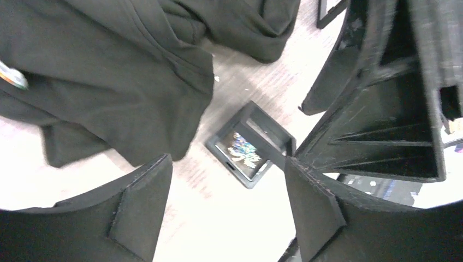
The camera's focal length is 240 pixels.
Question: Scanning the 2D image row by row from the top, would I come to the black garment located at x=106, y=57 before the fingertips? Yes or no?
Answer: yes

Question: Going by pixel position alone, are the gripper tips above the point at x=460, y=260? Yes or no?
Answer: yes

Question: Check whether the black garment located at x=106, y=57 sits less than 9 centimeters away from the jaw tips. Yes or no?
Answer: no

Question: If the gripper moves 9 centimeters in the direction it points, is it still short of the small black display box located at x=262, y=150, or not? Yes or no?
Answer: no

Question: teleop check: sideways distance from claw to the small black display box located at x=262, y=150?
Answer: right 0.032 meters

